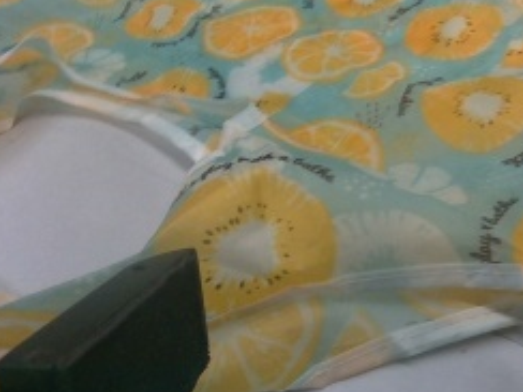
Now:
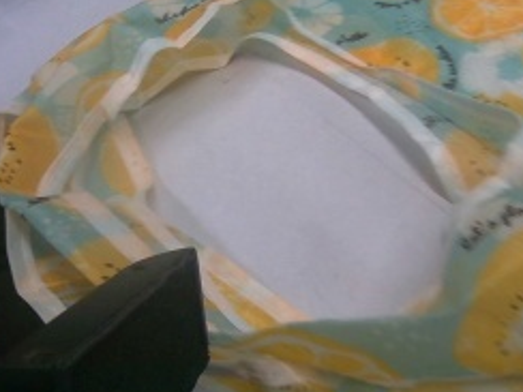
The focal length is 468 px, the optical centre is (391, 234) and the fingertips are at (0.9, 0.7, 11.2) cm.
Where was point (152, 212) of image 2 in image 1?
out of view
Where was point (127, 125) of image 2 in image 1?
out of view
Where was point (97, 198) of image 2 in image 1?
out of view
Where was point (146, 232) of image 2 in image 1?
out of view
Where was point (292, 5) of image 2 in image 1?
[75, 62]
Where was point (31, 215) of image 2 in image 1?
out of view
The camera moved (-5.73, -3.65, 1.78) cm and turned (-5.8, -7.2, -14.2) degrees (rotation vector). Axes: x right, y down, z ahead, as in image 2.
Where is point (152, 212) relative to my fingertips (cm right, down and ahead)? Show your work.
Match in image 1: out of view, so can't triangulate
Depth ~ 16.9 cm
Right of the camera = (x - centre x) * depth / focal length = (152 - 391) * 16.9 / 468 = -8.6 cm
Down from the camera = (y - centre y) * depth / focal length = (212 - 234) * 16.9 / 468 = -0.8 cm
From the fingertips = (right, down, depth) - fingertips = (-8.6, -0.8, 16.9) - (0.9, 0.7, 11.2) = (-9.5, -1.5, 5.7) cm
Would the fingertips close on that exact spot? no
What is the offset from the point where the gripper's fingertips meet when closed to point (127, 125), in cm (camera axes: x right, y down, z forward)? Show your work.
Match in image 1: out of view, so can't triangulate
Depth ~ 20.1 cm
Right of the camera = (x - centre x) * depth / focal length = (127 - 391) * 20.1 / 468 = -11.3 cm
Down from the camera = (y - centre y) * depth / focal length = (125 - 234) * 20.1 / 468 = -4.7 cm
From the fingertips = (right, down, depth) - fingertips = (-11.3, -4.7, 20.1) - (0.9, 0.7, 11.2) = (-12.2, -5.4, 8.9) cm
Would the fingertips close on that exact spot? no
